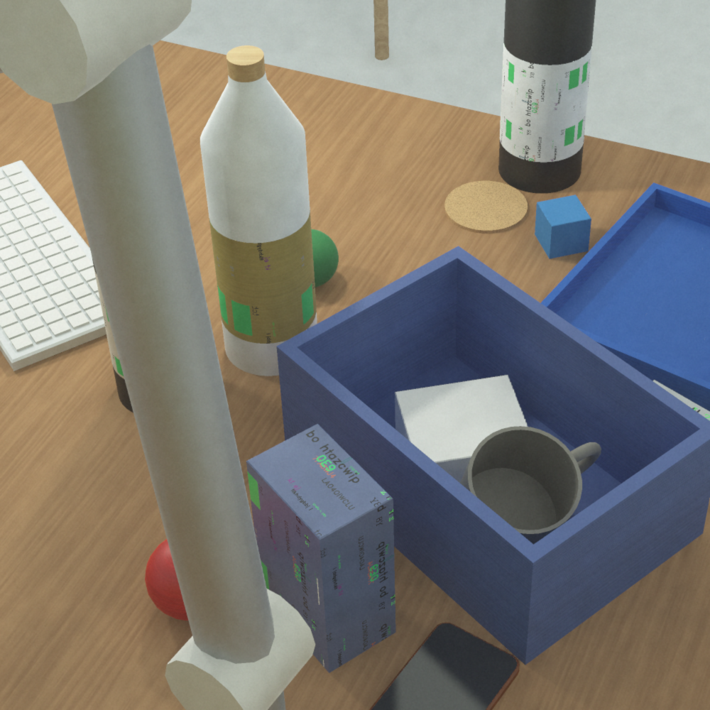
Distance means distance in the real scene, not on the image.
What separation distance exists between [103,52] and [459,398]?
0.684 metres

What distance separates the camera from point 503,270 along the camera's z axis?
4.832 ft

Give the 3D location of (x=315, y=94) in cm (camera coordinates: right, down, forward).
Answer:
(-4.5, -29.9, 171.8)

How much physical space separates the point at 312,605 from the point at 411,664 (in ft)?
0.303

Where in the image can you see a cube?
[562, 226]

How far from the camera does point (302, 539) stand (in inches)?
41.33

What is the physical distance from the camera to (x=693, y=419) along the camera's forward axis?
3.756 ft

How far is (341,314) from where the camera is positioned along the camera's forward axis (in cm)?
124.9

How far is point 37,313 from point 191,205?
0.227m

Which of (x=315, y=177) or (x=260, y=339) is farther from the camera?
(x=315, y=177)

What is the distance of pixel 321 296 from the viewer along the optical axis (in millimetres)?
1452

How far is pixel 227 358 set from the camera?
139.1cm

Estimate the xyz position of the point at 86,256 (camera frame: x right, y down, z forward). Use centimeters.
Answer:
(-26.7, -9.8, 148.2)

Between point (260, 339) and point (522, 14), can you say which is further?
point (522, 14)

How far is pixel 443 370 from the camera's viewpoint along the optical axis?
1365mm

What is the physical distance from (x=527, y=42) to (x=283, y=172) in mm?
353

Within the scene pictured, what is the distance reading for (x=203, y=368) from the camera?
2.570 feet

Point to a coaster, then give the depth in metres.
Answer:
[485,206], 1.544 metres

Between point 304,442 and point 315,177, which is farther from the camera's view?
point 315,177
